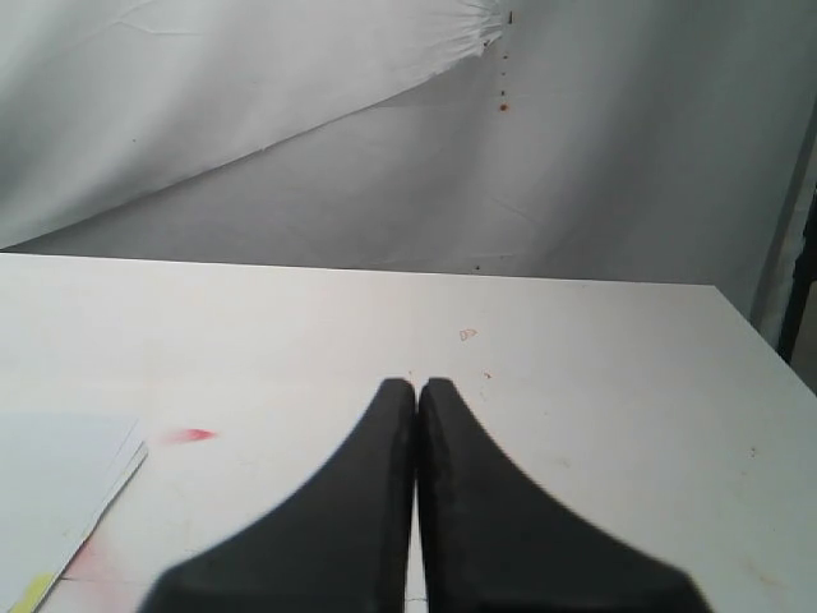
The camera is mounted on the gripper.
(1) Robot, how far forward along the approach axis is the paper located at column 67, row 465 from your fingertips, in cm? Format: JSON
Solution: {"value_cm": 23.3}
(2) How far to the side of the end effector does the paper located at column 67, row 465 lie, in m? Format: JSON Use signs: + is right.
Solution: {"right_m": -0.211}
